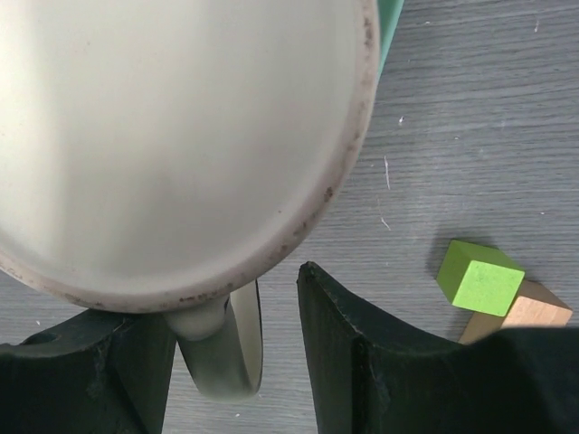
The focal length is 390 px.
**Question:** Let me know the depth of the spot at 5,39.
A. 73 millimetres
B. 142 millimetres
**Answer:** A. 73 millimetres

**Question:** Compare the depth of the spot at 174,304 and the spot at 272,413. Which is farther?
A. the spot at 272,413
B. the spot at 174,304
**Answer:** A. the spot at 272,413

**Question:** how about the spot at 299,192, is it farther than 40 millimetres from the camera
A. No
B. Yes
**Answer:** B. Yes

**Question:** Is the spot at 402,316 more than 400 millimetres from where the picture was taken?
A. Yes
B. No
**Answer:** B. No

**Question:** Between the spot at 5,39 and the spot at 402,316, what's the distance?
A. 210 millimetres
B. 96 millimetres
C. 461 millimetres
**Answer:** A. 210 millimetres

**Question:** At what distance from the camera does the spot at 390,251 appear?
A. 210 millimetres
B. 438 millimetres
**Answer:** A. 210 millimetres

